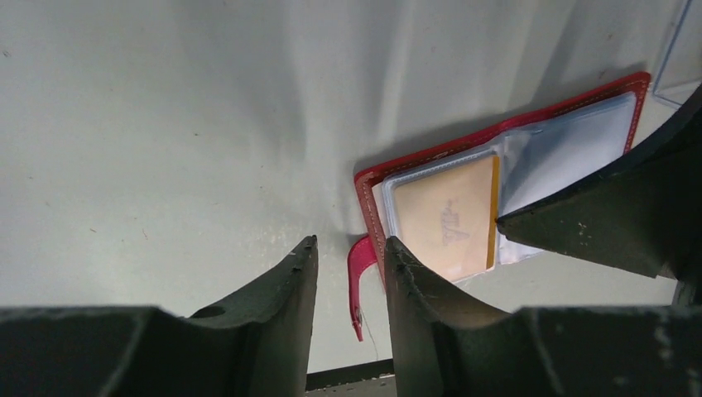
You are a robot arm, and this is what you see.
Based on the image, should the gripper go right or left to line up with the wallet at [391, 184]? right
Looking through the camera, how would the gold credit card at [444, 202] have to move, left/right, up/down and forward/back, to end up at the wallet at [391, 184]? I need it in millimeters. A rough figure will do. 30 to the left, then 9 up, then 16 back
